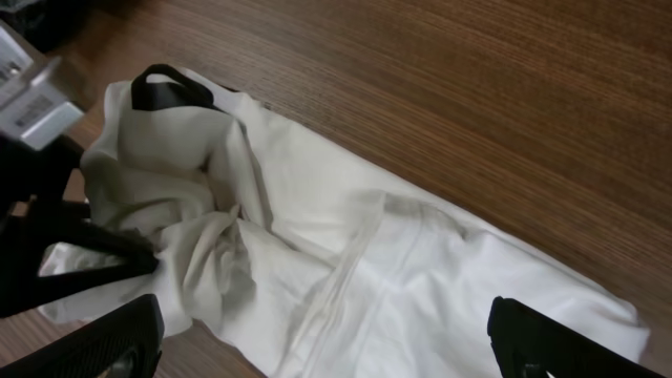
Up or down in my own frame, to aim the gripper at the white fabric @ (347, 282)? Down
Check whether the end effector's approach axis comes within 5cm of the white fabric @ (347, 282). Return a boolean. False
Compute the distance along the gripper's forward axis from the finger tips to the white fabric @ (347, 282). 113mm
